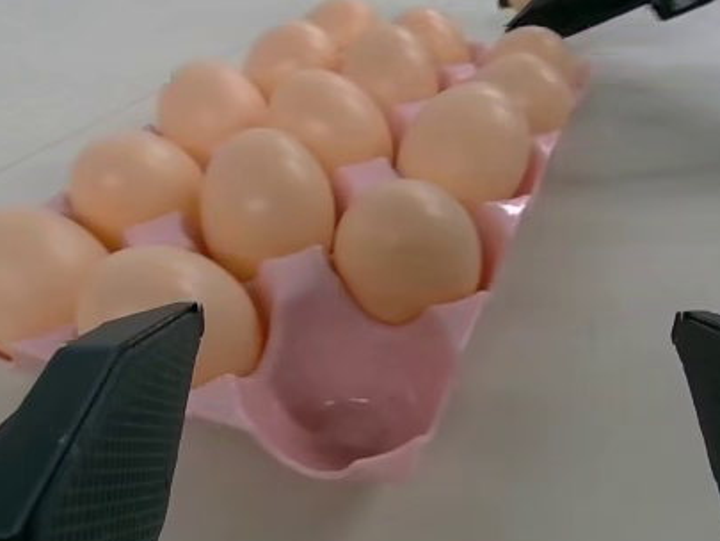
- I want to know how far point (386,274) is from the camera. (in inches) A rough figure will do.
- Point (386,274) has a depth from the camera of 6 inches.
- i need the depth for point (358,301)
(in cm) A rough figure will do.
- Point (358,301) has a depth from the camera of 15 centimetres.
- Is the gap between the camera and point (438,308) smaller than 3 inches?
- nope
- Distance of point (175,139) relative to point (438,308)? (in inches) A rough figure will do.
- Measured point to point, point (438,308) and point (175,139) are 4 inches apart.
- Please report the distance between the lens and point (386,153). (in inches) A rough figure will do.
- Looking through the camera, point (386,153) is about 8 inches away.
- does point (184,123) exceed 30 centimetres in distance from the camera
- nope
